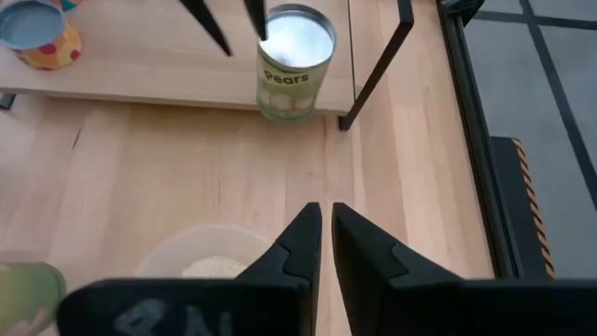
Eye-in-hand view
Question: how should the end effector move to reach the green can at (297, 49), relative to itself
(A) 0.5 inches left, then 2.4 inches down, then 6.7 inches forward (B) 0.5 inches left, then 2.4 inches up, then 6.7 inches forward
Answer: (B) 0.5 inches left, then 2.4 inches up, then 6.7 inches forward

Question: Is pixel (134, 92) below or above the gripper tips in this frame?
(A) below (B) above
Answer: (B) above

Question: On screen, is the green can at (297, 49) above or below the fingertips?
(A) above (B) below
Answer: (A) above

